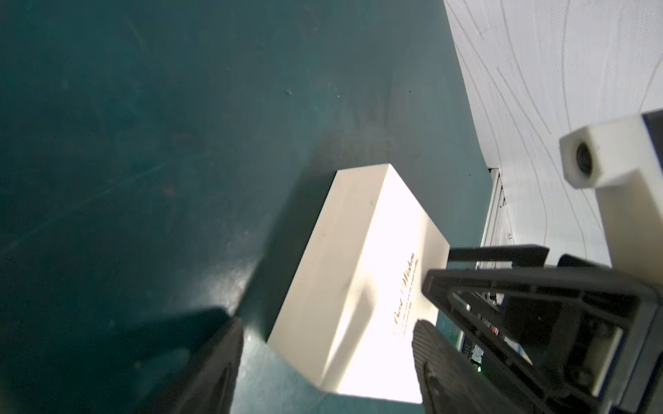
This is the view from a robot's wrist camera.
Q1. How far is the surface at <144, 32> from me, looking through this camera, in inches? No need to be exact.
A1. about 3 inches

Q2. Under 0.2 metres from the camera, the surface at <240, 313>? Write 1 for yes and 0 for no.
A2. 1

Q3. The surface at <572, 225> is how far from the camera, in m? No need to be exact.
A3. about 0.43 metres

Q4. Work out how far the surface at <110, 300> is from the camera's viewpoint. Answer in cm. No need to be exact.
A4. about 7 centimetres

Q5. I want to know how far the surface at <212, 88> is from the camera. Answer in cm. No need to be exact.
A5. about 9 centimetres

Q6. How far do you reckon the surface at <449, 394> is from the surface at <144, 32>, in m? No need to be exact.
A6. about 0.14 metres

